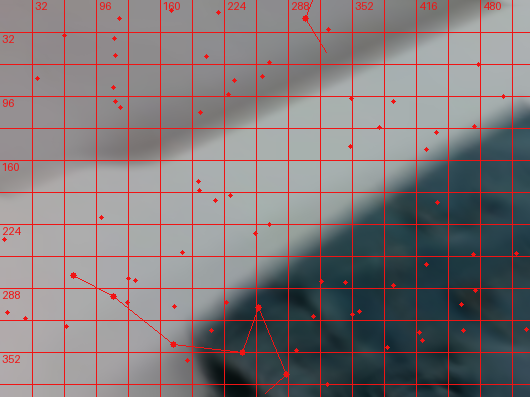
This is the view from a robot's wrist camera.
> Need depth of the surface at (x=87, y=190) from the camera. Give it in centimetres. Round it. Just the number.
38
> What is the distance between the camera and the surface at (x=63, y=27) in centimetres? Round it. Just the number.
32
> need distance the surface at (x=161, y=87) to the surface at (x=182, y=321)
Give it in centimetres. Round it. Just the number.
15
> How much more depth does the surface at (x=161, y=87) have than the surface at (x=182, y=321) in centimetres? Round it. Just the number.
6
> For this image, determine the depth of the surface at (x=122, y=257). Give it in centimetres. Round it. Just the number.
35
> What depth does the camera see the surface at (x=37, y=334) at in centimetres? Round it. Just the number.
33
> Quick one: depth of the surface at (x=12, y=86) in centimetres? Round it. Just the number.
33
